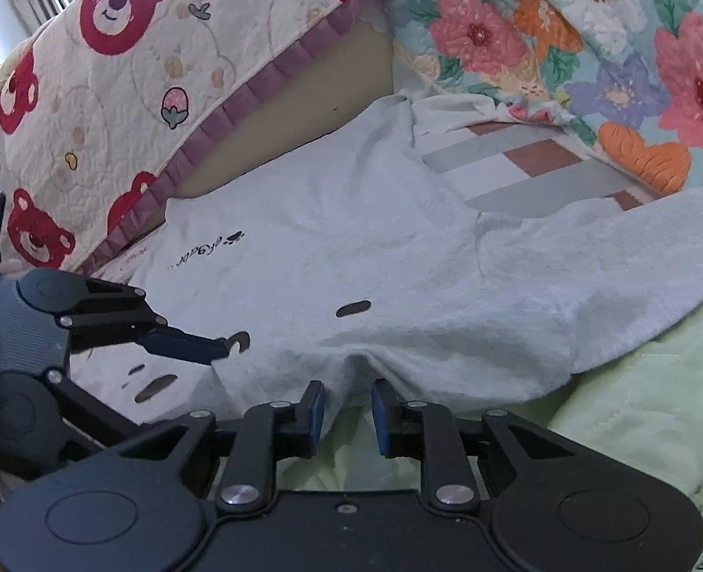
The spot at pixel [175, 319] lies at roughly 40.5 cm from the camera.
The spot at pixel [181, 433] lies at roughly 7.7 cm from the camera.
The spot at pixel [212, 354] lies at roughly 24.4 cm from the camera.
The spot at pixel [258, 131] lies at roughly 61.8 cm from the camera.
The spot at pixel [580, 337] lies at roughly 12.1 cm from the camera.
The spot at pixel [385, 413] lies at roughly 9.9 cm from the camera.
